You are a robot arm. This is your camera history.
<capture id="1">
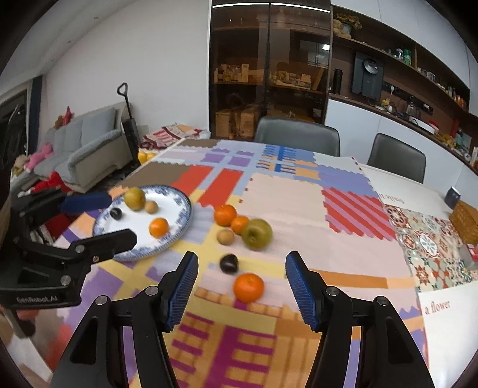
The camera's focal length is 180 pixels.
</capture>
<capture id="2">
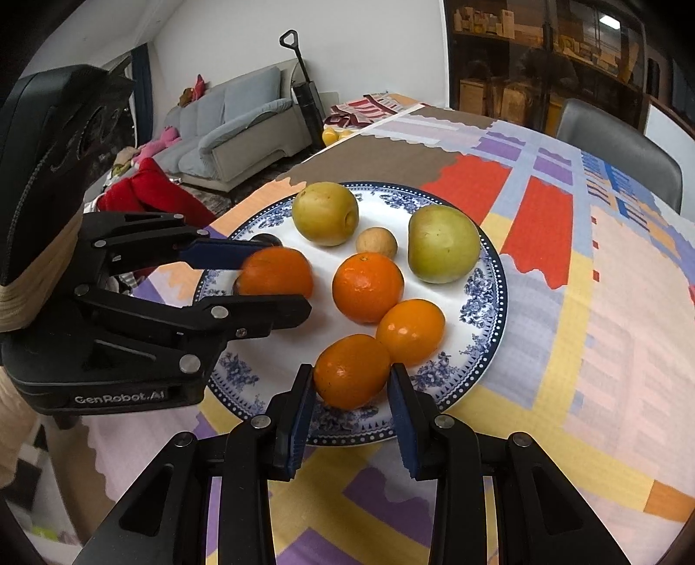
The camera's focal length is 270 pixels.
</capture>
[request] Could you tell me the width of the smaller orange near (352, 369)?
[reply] 0.035 meters
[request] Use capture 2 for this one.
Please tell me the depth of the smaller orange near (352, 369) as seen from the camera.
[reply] 0.103 meters
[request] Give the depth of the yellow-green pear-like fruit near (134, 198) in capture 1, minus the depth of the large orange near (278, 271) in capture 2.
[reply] 0.197 meters
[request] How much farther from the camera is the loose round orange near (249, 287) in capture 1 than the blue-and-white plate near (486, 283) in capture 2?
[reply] 0.055 meters
